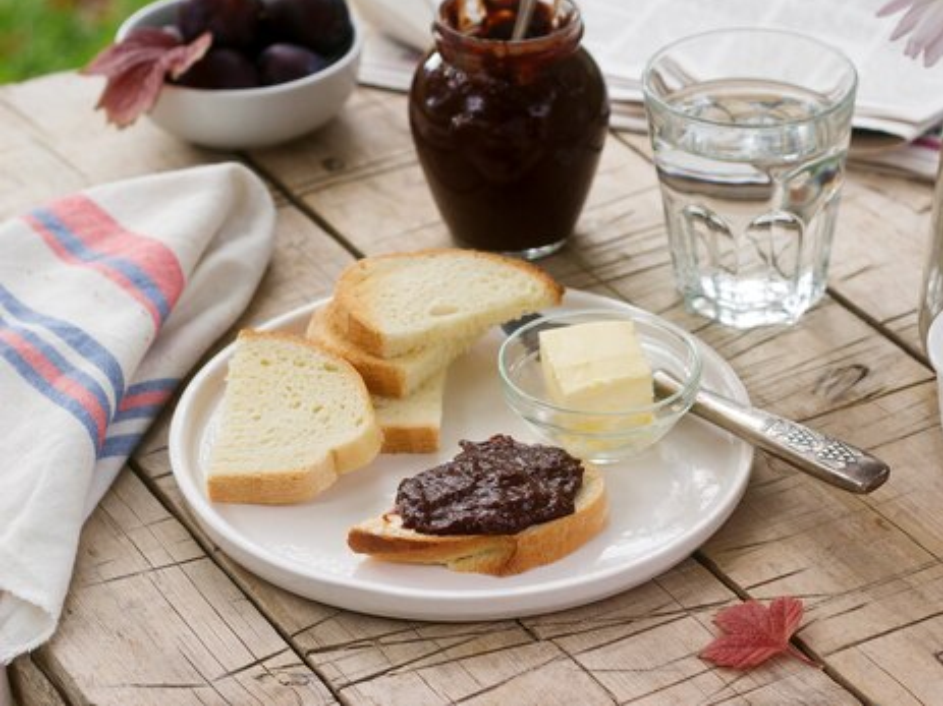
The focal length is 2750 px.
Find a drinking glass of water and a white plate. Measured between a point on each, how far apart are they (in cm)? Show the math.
Drinking glass of water: at (750, 167), depth ≈ 108.8 cm
White plate: at (471, 409), depth ≈ 104.7 cm
Gap across the image ≈ 14.3 cm
Depth gap = 108.8 − 104.7 = 4.1 cm
Total distance = √(gap across the image² + depth gap²) = √(14.3² + 4.1²) = 14.9 cm
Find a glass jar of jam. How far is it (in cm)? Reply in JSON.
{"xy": [508, 121], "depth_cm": 111.5}
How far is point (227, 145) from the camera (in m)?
1.236
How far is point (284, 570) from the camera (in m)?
0.944
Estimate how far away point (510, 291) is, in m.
1.076
